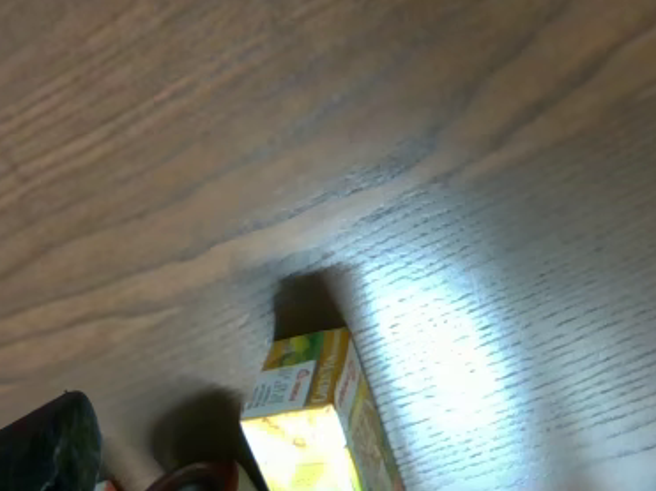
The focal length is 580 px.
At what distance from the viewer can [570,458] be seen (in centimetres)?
27.6

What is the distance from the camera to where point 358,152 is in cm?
23.1

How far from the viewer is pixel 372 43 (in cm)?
21.4

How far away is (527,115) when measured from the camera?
215mm

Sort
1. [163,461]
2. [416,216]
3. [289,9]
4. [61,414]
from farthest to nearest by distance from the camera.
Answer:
[163,461]
[416,216]
[289,9]
[61,414]

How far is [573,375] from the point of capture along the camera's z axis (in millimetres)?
257

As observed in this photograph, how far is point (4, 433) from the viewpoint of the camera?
0.082 meters

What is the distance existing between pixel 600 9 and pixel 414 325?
0.489ft

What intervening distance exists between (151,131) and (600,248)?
193mm

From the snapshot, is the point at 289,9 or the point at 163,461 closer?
the point at 289,9

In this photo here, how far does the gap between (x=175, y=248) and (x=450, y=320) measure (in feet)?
0.414

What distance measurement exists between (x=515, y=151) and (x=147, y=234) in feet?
0.531

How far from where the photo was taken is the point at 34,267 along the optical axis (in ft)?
0.908

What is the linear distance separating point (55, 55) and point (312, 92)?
0.104 metres

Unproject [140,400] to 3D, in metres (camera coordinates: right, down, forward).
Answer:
(-0.093, 0.077, 0.299)

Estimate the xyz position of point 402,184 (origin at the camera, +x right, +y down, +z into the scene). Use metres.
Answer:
(0.031, -0.025, 0.234)

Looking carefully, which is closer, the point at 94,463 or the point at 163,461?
the point at 94,463

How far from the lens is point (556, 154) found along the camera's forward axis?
21.9cm

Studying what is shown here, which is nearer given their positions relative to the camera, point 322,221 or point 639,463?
point 322,221

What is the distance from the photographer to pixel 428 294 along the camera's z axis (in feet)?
0.826

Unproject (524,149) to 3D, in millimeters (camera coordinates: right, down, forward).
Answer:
(78, -38, 220)

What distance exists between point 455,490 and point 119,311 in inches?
7.45

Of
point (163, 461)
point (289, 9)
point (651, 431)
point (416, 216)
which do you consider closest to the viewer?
point (289, 9)
